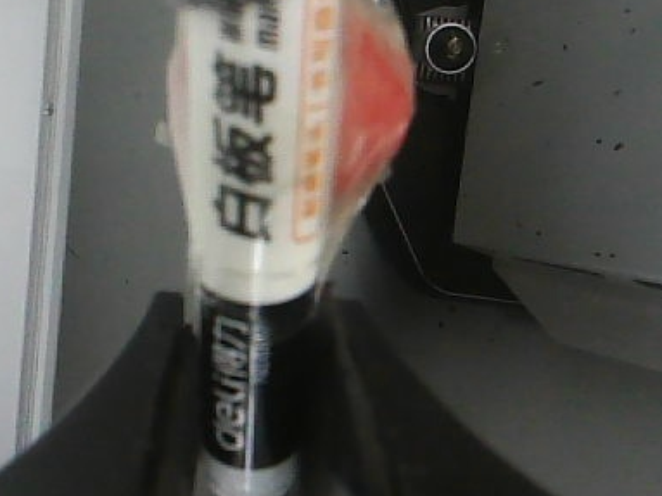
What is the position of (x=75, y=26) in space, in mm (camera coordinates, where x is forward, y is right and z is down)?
(329, -103, -89)

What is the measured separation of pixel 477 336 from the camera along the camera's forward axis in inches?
42.51

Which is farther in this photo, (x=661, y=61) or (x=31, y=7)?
(x=661, y=61)

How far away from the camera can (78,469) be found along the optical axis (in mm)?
76

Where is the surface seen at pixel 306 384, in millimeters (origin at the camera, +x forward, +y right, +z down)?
(114, -3, 18)

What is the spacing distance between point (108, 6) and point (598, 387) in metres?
0.755

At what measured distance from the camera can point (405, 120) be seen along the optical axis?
0.350 ft

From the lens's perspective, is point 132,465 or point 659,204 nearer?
point 132,465

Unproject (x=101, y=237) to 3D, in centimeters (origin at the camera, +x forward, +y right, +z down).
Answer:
(101.5, -27.9, -1.2)

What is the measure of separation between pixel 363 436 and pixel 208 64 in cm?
4.1

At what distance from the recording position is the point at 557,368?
1.092m

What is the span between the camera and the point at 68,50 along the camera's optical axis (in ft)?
1.083

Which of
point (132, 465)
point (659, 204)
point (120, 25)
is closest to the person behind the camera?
point (132, 465)

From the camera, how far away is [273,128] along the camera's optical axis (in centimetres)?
8.7

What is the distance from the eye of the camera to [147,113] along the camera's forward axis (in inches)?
39.04

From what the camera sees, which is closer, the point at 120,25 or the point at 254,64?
the point at 254,64

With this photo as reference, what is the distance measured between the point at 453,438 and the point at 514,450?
106.8 centimetres

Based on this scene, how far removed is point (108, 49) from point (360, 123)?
0.937 meters

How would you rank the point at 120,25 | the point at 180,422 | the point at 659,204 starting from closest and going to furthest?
1. the point at 180,422
2. the point at 659,204
3. the point at 120,25

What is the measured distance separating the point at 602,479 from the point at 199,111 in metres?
1.129

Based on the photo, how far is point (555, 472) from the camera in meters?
1.118

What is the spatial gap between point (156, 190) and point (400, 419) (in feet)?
3.116

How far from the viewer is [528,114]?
72.7 cm
